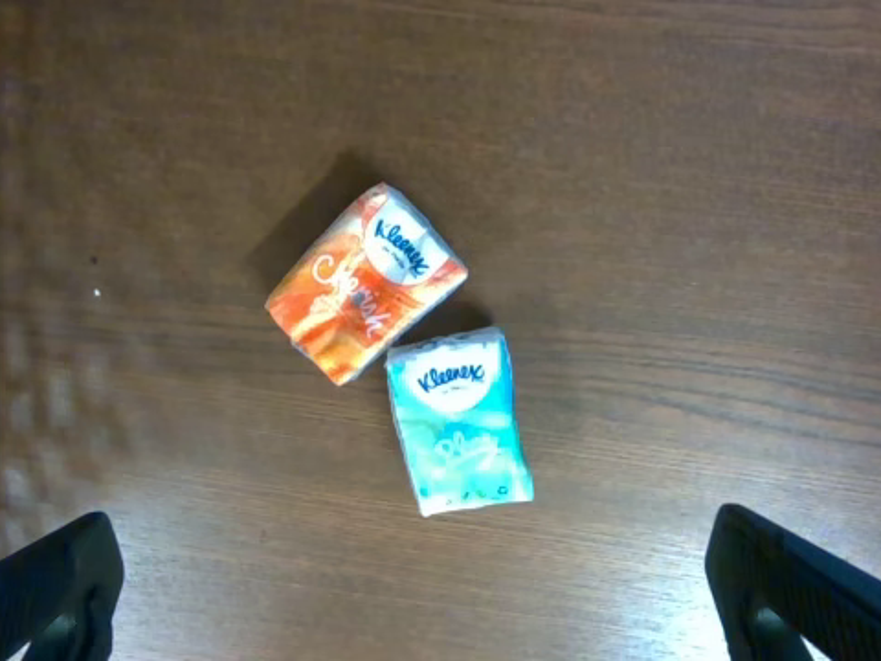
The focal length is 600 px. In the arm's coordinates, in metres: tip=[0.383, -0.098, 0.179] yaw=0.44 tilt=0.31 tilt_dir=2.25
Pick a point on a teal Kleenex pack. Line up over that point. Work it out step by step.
Teal Kleenex pack: pixel (450, 377)
Spot straight below the gripper: (445, 353)
Error right in the image: about 0.003 m
Error up in the image: about -0.010 m
Image right, in the arm's axes = (cos(yaw), sin(yaw)) = (cos(0.44), sin(0.44)) = (0.905, 0.426)
Image up, in the arm's axes = (-sin(yaw), cos(yaw)) = (-0.426, 0.905)
Move = error right * image right + error up * image up = 0.003 * (0.905, 0.426) + (-0.010) * (-0.426, 0.905) = (0.007, -0.008) m
Target = tip + move = (0.383, -0.098) + (0.007, -0.008) = (0.390, -0.106) m
Distance to move = sqrt(0.007^2 + (-0.008)^2) = 0.011 m
Lined up to begin with (within 0.02 m)? 0.011 < 0.02, so yes
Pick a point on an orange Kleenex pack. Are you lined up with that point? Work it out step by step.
Orange Kleenex pack: pixel (377, 272)
Spot straight below the gripper: (445, 353)
Error right in the image: about -0.029 m
Error up in the image: about 0.034 m
Image right, in the arm's axes = (cos(yaw), sin(yaw)) = (cos(0.44), sin(0.44)) = (0.905, 0.426)
Image up, in the arm's axes = (-sin(yaw), cos(yaw)) = (-0.426, 0.905)
Move = error right * image right + error up * image up = -0.029 * (0.905, 0.426) + 0.034 * (-0.426, 0.905) = (-0.041, 0.018) m
Target = tip + move = (0.383, -0.098) + (-0.041, 0.018) = (0.342, -0.080) m
Distance to move = sqrt((-0.041)^2 + 0.018^2) = 0.045 m
Lined up (within 0.02 m)? 0.045 >= 0.02, so no
